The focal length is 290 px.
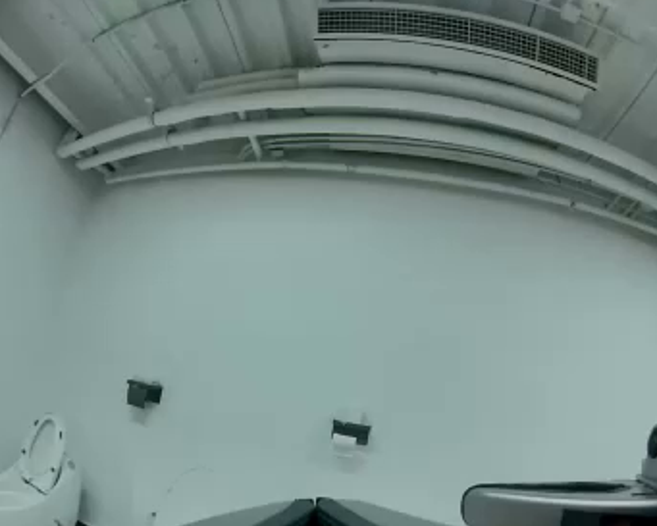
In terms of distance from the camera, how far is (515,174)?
163.5 centimetres

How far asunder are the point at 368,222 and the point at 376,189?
0.232 m

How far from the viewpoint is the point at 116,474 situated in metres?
1.091

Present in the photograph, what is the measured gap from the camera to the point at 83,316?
5.168 feet

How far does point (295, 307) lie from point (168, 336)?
74.6 centimetres

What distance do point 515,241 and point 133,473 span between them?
2.473 metres

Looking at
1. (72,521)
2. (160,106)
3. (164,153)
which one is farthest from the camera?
(164,153)

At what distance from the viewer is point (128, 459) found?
1134mm

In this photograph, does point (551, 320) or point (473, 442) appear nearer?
point (473, 442)

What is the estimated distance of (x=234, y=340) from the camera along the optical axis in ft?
4.594

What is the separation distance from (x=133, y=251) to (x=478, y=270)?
82.02 inches

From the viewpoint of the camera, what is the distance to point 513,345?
4.111ft

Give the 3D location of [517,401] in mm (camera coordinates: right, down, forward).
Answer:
(907, 593, 1129)

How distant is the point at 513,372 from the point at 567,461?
1.758ft

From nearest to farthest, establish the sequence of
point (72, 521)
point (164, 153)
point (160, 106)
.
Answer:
point (72, 521) → point (160, 106) → point (164, 153)

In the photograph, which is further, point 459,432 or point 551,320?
point 551,320

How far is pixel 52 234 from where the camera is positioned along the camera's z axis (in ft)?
5.474

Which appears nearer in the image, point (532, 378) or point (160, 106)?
point (532, 378)

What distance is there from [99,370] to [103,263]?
2.532 ft

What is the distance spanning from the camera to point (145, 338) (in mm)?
1459

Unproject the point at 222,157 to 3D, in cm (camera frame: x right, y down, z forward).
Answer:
(-69.7, -74.4, 195.1)

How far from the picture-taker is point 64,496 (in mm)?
793

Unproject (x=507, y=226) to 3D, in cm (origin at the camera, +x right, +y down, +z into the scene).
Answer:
(99.3, -24.7, 155.4)
